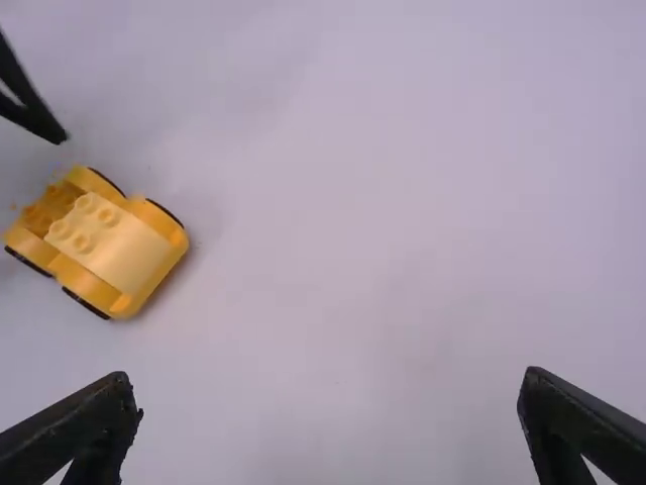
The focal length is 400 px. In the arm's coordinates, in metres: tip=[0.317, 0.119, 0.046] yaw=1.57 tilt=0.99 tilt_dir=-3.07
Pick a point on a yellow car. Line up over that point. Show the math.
Yellow car: at (106, 245)
Going straight down, the gripper lands at: (348, 429)
Error right in the picture ≈ -0.106 m
Error up in the picture ≈ 0.074 m
Picture right, in the arm's axes = (cos(yaw), sin(yaw)) = (cos(1.57), sin(1.57)) = (0.001, 1.000)
Picture up, in the arm's axes = (-sin(yaw), cos(yaw)) = (-1.000, 0.001)
Move = error right × picture right + error up × picture up = -0.106 × (0.001, 1.000) + 0.074 × (-1.000, 0.001) = (-0.074, -0.106) m
Goal = tip + move = (0.317, 0.119) + (-0.074, -0.106) = (0.243, 0.013) m
Length of the move = √((-0.074)² + (-0.106)²) = 0.129 m
Lined up to begin with (within 0.02 m)? 0.129 ≥ 0.02, so no
